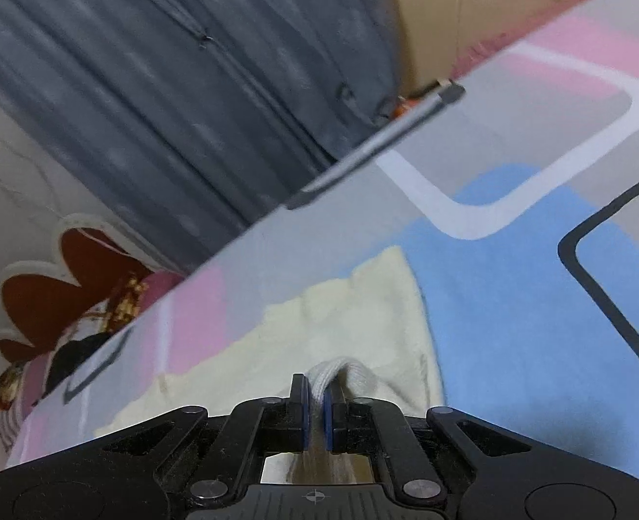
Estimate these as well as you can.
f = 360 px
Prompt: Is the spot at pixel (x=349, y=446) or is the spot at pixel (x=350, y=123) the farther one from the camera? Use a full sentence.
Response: Comparing the spot at pixel (x=349, y=446) with the spot at pixel (x=350, y=123), the object at greater depth is the spot at pixel (x=350, y=123).

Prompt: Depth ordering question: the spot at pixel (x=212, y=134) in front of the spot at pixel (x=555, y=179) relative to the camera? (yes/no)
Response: No

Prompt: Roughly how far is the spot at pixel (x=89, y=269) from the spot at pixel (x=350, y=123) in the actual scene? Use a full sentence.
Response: From the spot at pixel (x=89, y=269) to the spot at pixel (x=350, y=123) it is 1215 millimeters.

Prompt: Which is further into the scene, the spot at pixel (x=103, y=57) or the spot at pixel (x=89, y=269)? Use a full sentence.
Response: From the camera's viewpoint, the farther of the spot at pixel (x=103, y=57) and the spot at pixel (x=89, y=269) is the spot at pixel (x=89, y=269).

